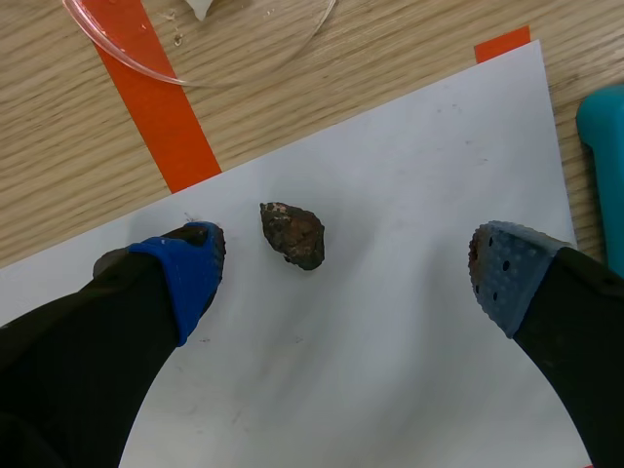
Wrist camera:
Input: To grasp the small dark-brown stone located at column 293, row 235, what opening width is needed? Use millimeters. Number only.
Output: 20
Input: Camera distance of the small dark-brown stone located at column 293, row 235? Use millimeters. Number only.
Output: 125
